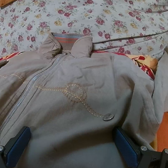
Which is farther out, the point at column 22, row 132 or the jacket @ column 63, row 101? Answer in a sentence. Of the point at column 22, row 132 and the jacket @ column 63, row 101, the more remote from the camera is the jacket @ column 63, row 101.
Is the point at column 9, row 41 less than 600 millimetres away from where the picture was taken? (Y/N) Y
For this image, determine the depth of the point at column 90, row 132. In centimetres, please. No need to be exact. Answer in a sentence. From the lens, the point at column 90, row 132 is about 10 centimetres away.
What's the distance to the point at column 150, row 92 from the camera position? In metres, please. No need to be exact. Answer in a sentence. From the lens, the point at column 150, row 92 is about 0.11 metres away.
